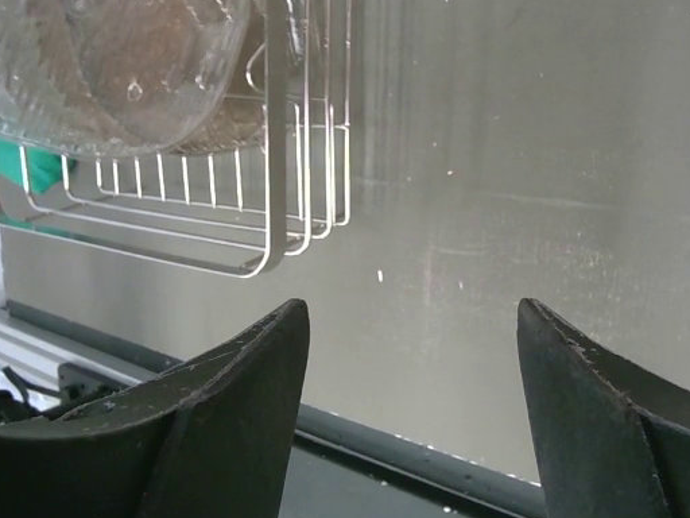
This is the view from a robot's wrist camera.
| the dish rack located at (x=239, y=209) L/R of the gripper | left |
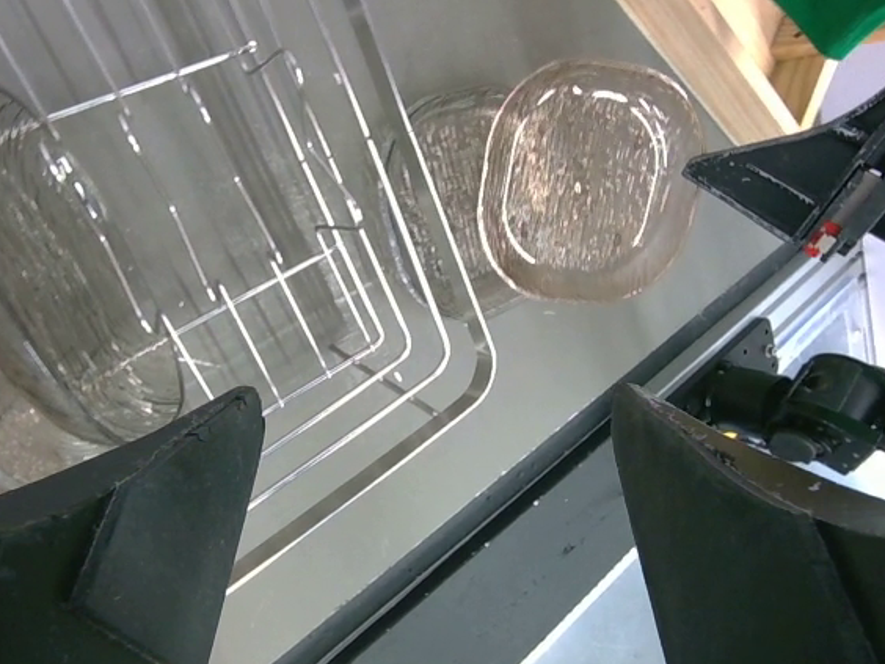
| the dish rack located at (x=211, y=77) L/R of the gripper | left |
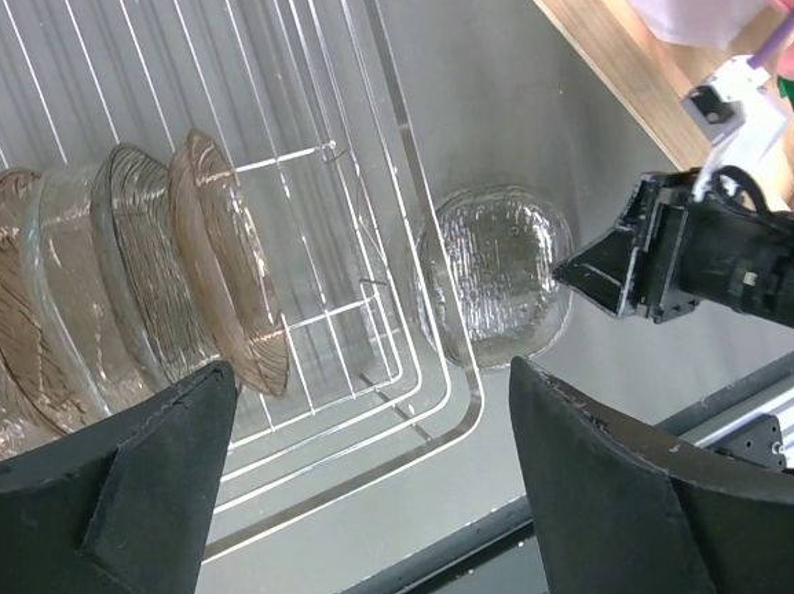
| the dish rack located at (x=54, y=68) L/R of the gripper | left |
